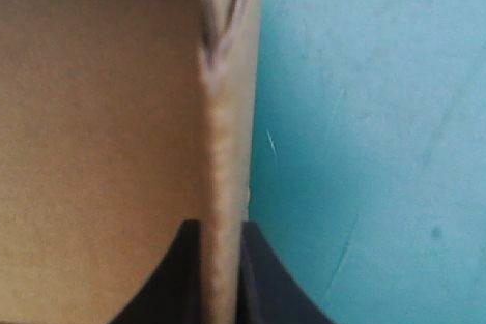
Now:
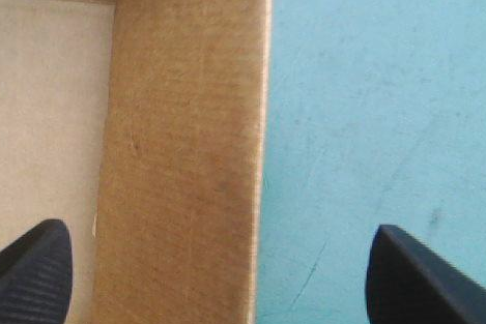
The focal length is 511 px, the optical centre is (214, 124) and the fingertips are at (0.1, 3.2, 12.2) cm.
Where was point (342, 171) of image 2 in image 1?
[372, 117]
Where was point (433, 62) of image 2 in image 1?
out of view
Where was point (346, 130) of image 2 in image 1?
[372, 60]
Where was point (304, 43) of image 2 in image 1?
out of view
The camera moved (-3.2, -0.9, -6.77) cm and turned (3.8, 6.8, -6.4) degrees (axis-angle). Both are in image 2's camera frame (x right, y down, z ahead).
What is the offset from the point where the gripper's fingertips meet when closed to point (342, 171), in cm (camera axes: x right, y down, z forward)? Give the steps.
In image 1: (372, 117)
Lens distortion: small
Without the rotation = (372, 117) rotated by (-3.8, -6.8, 6.4) degrees = (306, 164)
Disparity in x = 306 − 342 = -36 px
Pixels from centre = 306 − 214 = 92 px
Depth = (focal length × move right − pixels from centre × move ahead) / disparity = (511 × (-3.2) − 92 × (-6.77)) / (-36) = (-1635.2 − (-622.84)) / (-36) = -1012.36 / (-36) = 28.1 cm
Right of the camera = (x − centre x) × depth / focal length = (342 − 214) × 28.1 / 511 = 7.0 cm
Down from the camera = (y − centre y) × depth / focal length = (171 − 124) × 28.1 / 511 = 2.6 cm
From the fingertips = (right, down, depth) − fingertips = (7.0, 2.6, 28.1) − (0.1, 3.2, 12.2) = (6.9, -0.6, 15.9) cm
Between the fingers? no
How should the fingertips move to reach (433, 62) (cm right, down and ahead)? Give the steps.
In image 1: out of view, so can't triangulate
Depth by eye ≈ 28.0 cm
Right of the camera = (x − centre x) × depth / focal length = (433 − 214) × 28.0 / 511 = 12.0 cm
Down from the camera = (y − centre y) × depth / focal length = (62 − 124) × 28.0 / 511 = -3.4 cm
From the fingertips = (right, down, depth) − fingertips = (12.0, -3.4, 28.0) − (0.1, 3.2, 12.2) = (11.9, -6.6, 15.8) cm
Between the fingers? no
